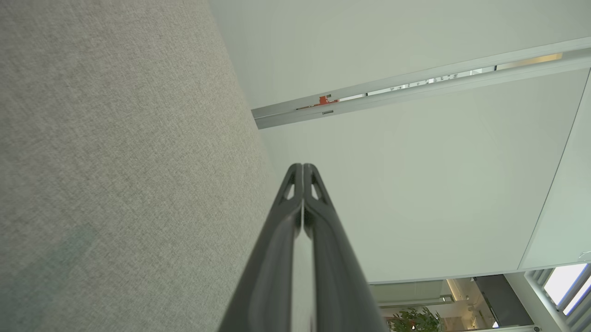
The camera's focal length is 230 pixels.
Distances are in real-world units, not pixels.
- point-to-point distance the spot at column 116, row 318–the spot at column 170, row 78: 19.7 centimeters
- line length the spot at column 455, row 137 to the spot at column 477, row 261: 71.0 centimeters
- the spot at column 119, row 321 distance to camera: 13.8 centimeters
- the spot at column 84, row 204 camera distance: 13.0 centimeters
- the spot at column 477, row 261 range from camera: 102.2 centimeters
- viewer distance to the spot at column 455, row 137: 72.3 centimeters
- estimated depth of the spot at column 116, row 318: 13.6 centimeters
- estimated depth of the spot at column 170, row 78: 21.5 centimeters
